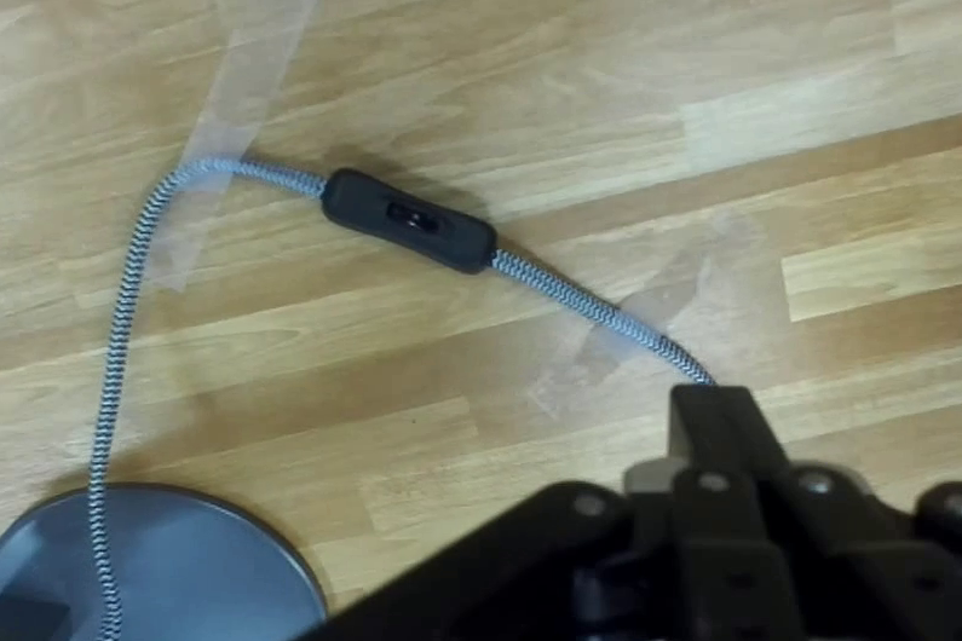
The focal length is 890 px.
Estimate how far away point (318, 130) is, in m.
0.296
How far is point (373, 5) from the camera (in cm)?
28.0
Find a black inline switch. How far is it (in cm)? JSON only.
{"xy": [370, 207], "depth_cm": 29.4}
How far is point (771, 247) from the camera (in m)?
0.324
